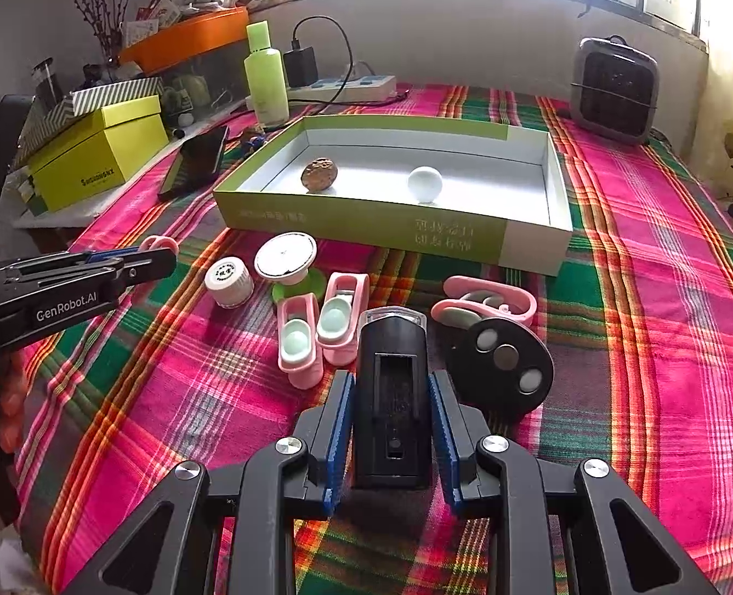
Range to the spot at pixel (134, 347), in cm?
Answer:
~18.4 centimeters
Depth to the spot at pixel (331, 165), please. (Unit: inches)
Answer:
~9.9 inches
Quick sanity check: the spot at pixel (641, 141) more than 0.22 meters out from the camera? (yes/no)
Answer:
yes
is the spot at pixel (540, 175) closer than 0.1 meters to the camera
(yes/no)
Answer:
no
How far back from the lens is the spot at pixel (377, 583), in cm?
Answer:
~9.2 centimeters
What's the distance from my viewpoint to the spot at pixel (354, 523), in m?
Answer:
~0.110 meters
